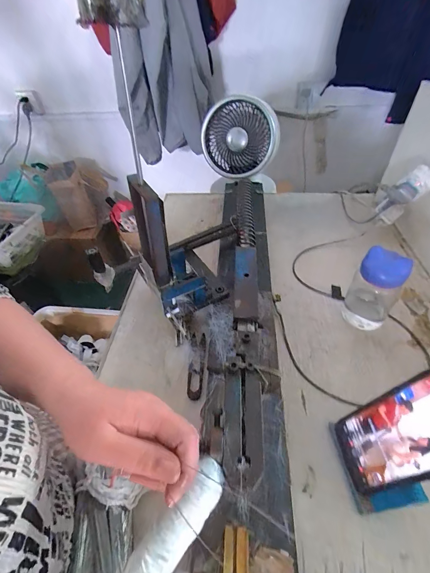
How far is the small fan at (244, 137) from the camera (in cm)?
82.5
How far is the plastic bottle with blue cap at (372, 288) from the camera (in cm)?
46.8
